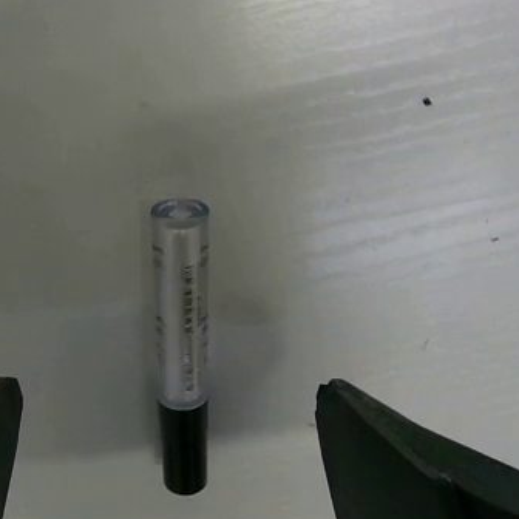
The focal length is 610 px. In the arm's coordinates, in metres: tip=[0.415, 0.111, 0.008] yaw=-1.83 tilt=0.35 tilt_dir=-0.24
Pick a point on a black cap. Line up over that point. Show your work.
Black cap: pixel (183, 427)
Going straight down, the gripper lands at: (167, 348)
Offset right in the image ≈ 0.004 m
Offset up in the image ≈ -0.026 m
Image right, in the arm's axes = (cos(yaw), sin(yaw)) = (cos(-1.83), sin(-1.83)) = (-0.256, -0.967)
Image up, in the arm's axes = (-sin(yaw), cos(yaw)) = (0.967, -0.256)
Move = offset right × image right + offset up × image up = 0.004 × (-0.256, -0.967) + (-0.026) × (0.967, -0.256) = (-0.026, 0.003) m
Goal = tip + move = (0.415, 0.111) + (-0.026, 0.003) = (0.389, 0.114) m
Distance to move = √((-0.026)² + 0.003²) = 0.026 m
Lined up already (within 0.02 m)? 0.026 ≥ 0.02, so no
